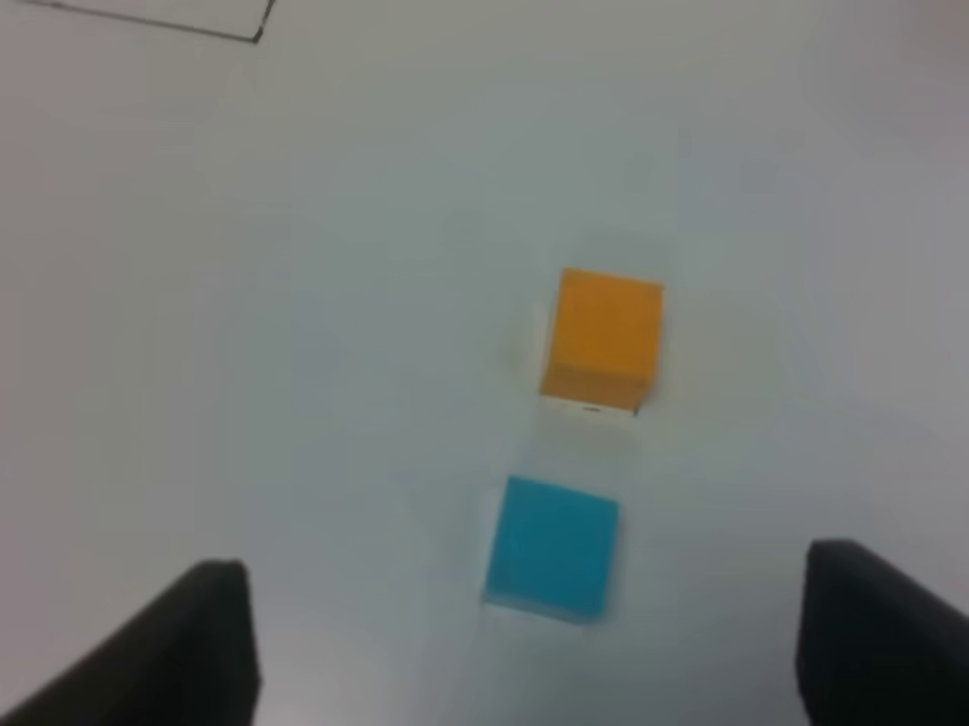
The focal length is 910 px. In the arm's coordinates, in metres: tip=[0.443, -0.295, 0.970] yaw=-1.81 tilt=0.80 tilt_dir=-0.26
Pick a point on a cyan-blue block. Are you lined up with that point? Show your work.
Cyan-blue block: pixel (550, 567)
Where the gripper would land, going straight down: (481, 706)
Error right in the image ≈ 0.023 m
Error up in the image ≈ 0.042 m
Image right, in the arm's axes = (cos(yaw), sin(yaw)) = (cos(-1.81), sin(-1.81)) = (-0.237, -0.972)
Image up, in the arm's axes = (-sin(yaw), cos(yaw)) = (0.972, -0.237)
Move = error right · image right + error up · image up = 0.023 · (-0.237, -0.972) + 0.042 · (0.972, -0.237) = (0.035, -0.032) m
New position = tip + move = (0.443, -0.295) + (0.035, -0.032) = (0.478, -0.327) m
Distance to move = √(0.035² + (-0.032)²) = 0.047 m
Lined up (within 0.02 m)? 0.047 ≥ 0.02, so no
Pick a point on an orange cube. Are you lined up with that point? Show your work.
Orange cube: pixel (603, 356)
Where the gripper would land, going straight down: (481, 706)
Error right in the image ≈ 0.045 m
Error up in the image ≈ 0.119 m
Image right, in the arm's axes = (cos(yaw), sin(yaw)) = (cos(-1.81), sin(-1.81)) = (-0.237, -0.972)
Image up, in the arm's axes = (-sin(yaw), cos(yaw)) = (0.972, -0.237)
Move = error right · image right + error up · image up = 0.045 · (-0.237, -0.972) + 0.119 · (0.972, -0.237) = (0.105, -0.072) m
New position = tip + move = (0.443, -0.295) + (0.105, -0.072) = (0.548, -0.367) m
Distance to move = √(0.105² + (-0.072)²) = 0.127 m
Lined up (within 0.02 m)? 0.127 ≥ 0.02, so no
